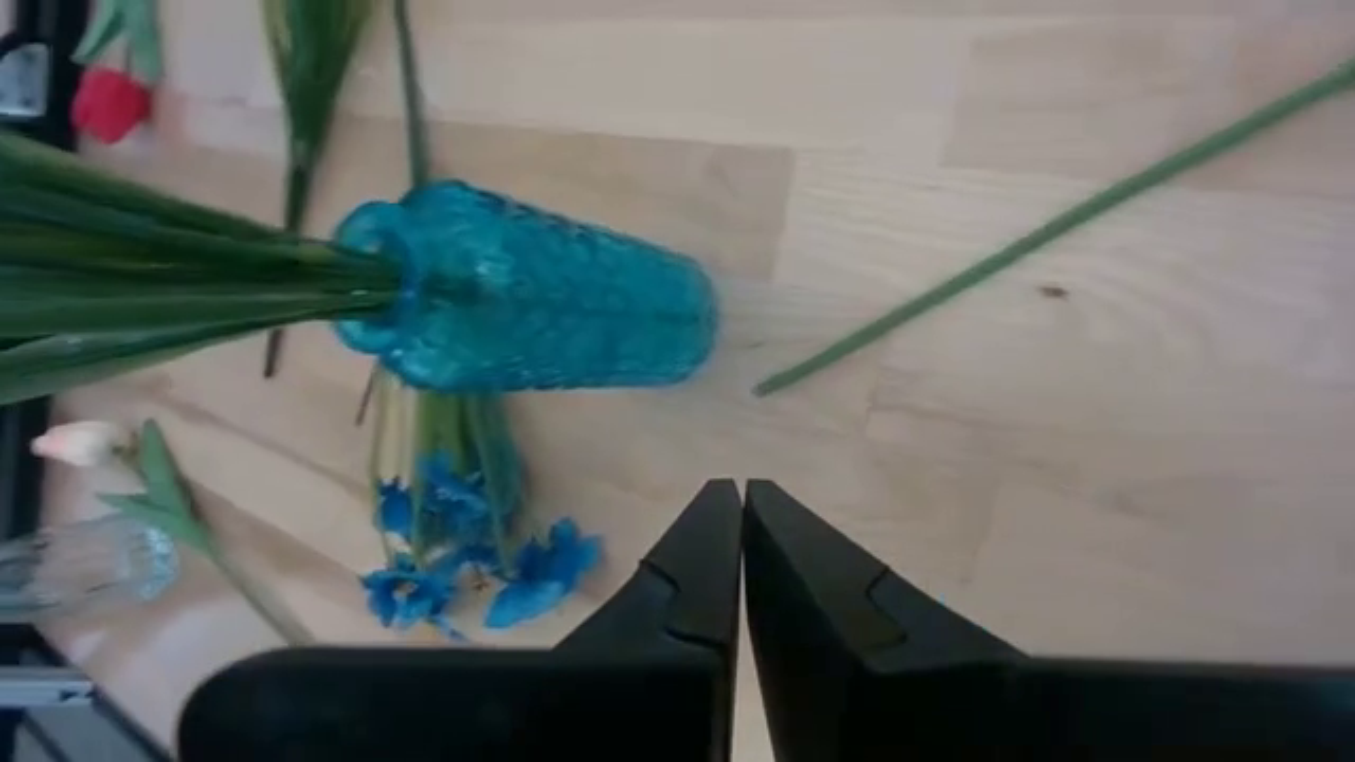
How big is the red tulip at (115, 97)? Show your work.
Real size ≈ 4.5 cm
Endpoints: (96, 136), (126, 75)
Size in the image = √((126 − 96)² + (136 − 75)²) = 68 px
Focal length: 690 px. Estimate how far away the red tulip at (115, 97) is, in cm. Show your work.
Distance from the camera = focal length × real size / size in the image = 690 × 4.5 / 68 = 45.7 cm
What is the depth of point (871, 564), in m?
0.075
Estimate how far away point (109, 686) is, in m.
0.482
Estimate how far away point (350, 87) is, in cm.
35.5
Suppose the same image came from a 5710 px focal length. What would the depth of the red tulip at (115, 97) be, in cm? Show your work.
Distance from the camera = focal length × real size / size in the image = 5710 × 4.5 / 68 = 377.9 cm
